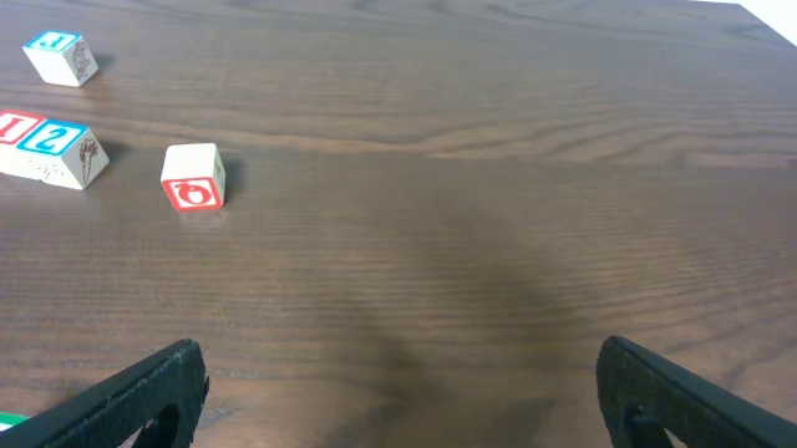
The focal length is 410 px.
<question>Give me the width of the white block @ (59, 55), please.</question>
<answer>Approx. 4.3cm.</answer>
